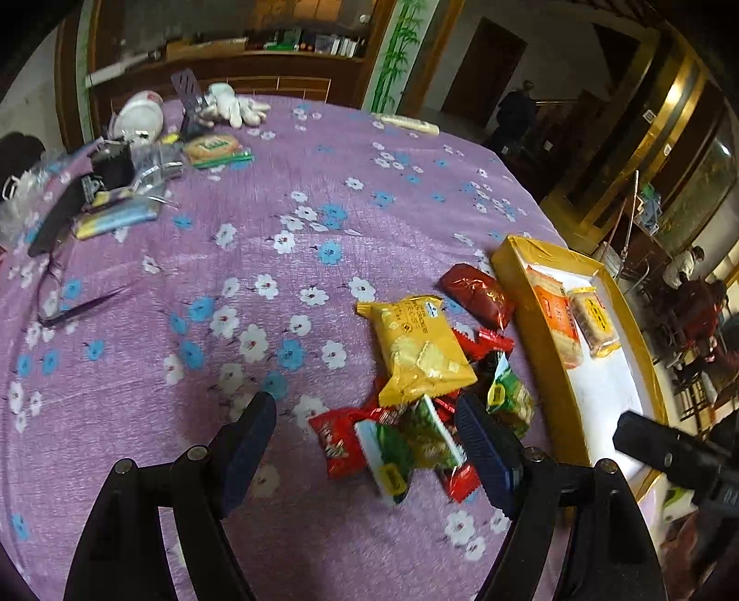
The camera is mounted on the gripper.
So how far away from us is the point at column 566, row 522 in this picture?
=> around 15.3 centimetres
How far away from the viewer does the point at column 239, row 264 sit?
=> around 21.1 centimetres
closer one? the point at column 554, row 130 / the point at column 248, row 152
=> the point at column 248, row 152
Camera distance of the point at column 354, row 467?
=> around 14.9 centimetres
